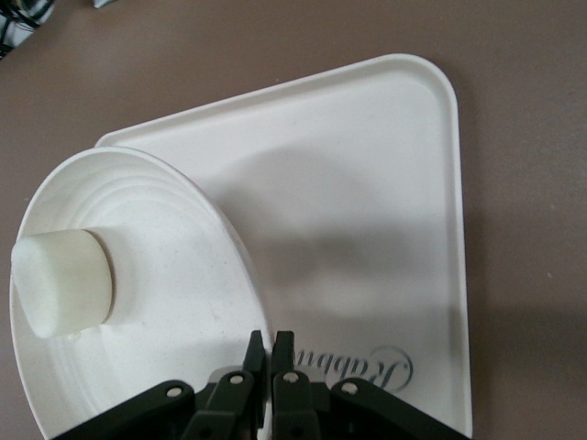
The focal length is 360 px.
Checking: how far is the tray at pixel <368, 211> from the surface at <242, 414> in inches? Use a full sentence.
Taking depth into account, the tray at pixel <368, 211> and the surface at <242, 414> are 5.2 inches apart.
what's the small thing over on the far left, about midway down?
It's a pale, off-white, roughly cylindrical object with rounded edges.
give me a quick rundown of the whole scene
A white rectangular tray with grey script lettering sits on a plain brown surface, and a round white dish overlaps its left side. The dish has a stubby off-white object in it, and black gripper fingers come in from the bottom at the dish's rim. Some dark cables show in the top left corner.
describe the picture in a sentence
A black gripper is at the rim of a round white dish with a pale cylindrical object in it, next to a white rectangular tray on a brown surface.
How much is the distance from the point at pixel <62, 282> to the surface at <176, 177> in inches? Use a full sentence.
The estimated distance from the surface at <176, 177> to the point at pixel <62, 282> is 4.3 inches.
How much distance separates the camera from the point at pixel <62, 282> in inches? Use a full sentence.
In this image, the depth of the point at pixel <62, 282> is roughly 8.1 inches.
